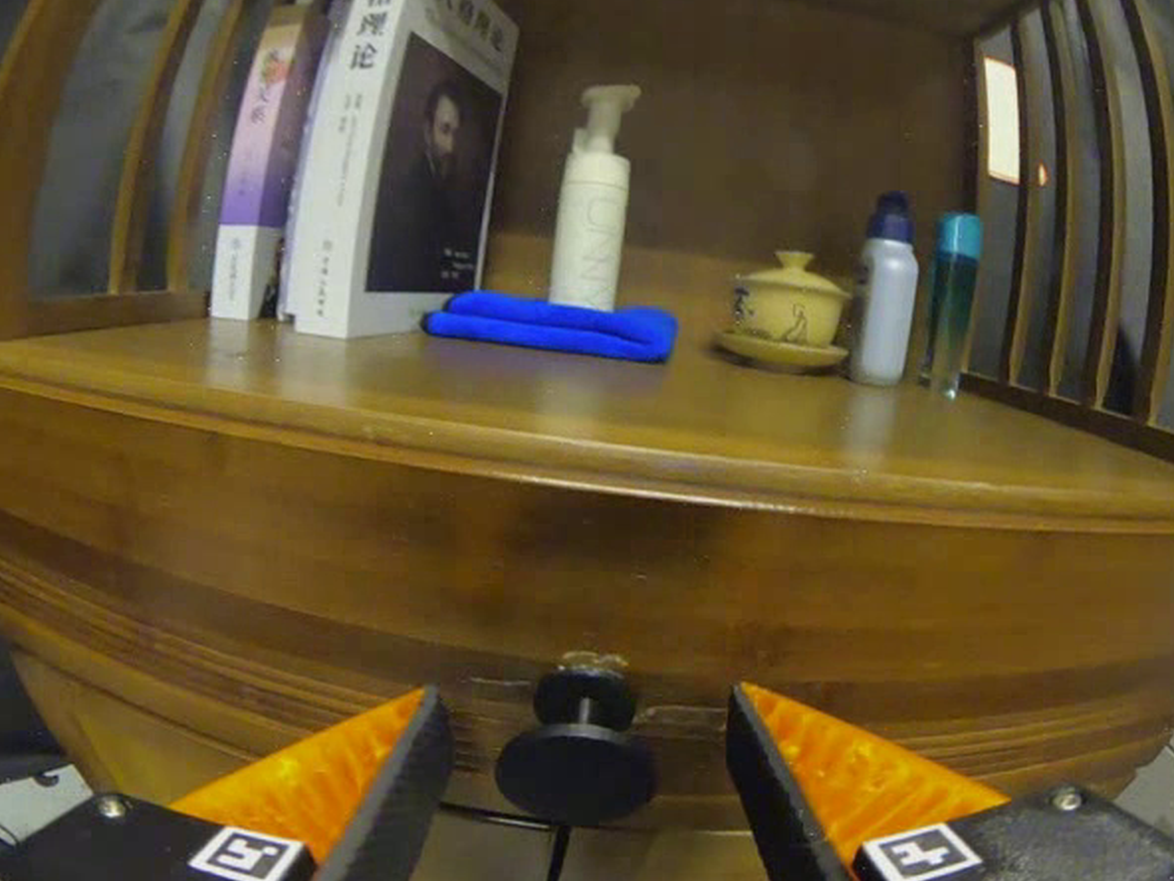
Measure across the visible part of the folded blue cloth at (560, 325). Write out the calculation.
Actual span ~ 13.7 cm
Edge pixels: (434, 311), (674, 338)
Span in pixels = sqrt((674 - 434)**2 + (338 - 311)**2) = 242 px
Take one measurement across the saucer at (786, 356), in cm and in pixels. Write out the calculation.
Actual span ~ 7.6 cm
Edge pixels: (719, 343), (839, 361)
Span in pixels = sqrt((839 - 719)**2 + (361 - 343)**2) = 121 px
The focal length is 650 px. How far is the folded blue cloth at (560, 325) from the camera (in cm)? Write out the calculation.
Distance from the camera = focal length * actual span / span in pixels = 650 * 13.7 / 242 = 36.8 cm
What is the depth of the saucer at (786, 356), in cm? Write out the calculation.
Distance from the camera = focal length * actual span / span in pixels = 650 * 7.6 / 121 = 40.8 cm
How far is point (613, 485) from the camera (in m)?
0.155
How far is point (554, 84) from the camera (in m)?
0.459
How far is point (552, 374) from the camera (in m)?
0.267
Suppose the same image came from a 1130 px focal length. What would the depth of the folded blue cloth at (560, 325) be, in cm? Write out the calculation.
Distance from the camera = focal length * actual span / span in pixels = 1130 * 13.7 / 242 = 64.0 cm
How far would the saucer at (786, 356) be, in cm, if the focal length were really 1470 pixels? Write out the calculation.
Distance from the camera = focal length * actual span / span in pixels = 1470 * 7.6 / 121 = 92.3 cm
